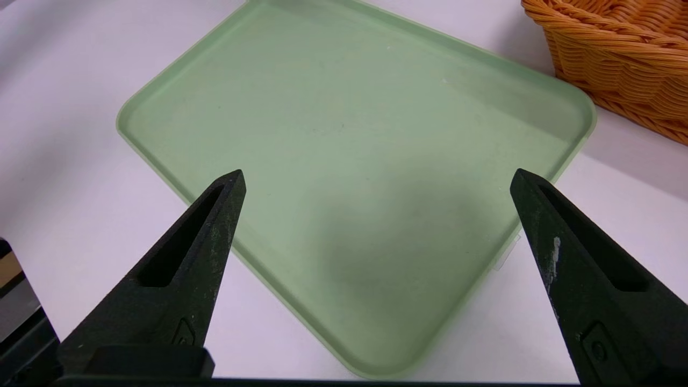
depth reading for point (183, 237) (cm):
8.7
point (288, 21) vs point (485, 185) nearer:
point (485, 185)
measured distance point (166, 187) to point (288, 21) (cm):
22.7
